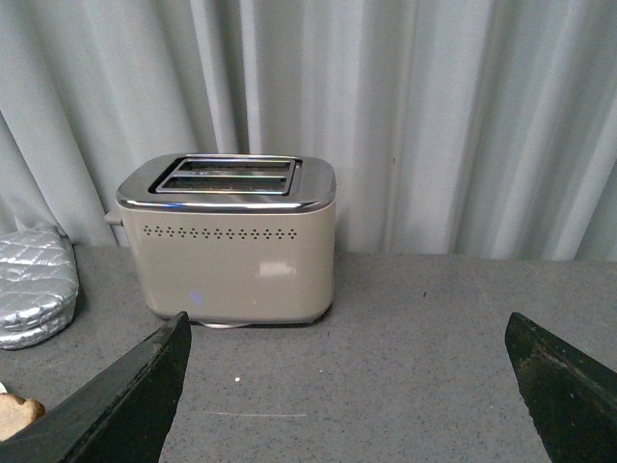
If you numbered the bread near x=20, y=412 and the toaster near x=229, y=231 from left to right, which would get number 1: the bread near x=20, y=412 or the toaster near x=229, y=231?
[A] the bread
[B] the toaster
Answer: A
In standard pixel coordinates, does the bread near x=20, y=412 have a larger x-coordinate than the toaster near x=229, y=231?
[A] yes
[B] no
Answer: B
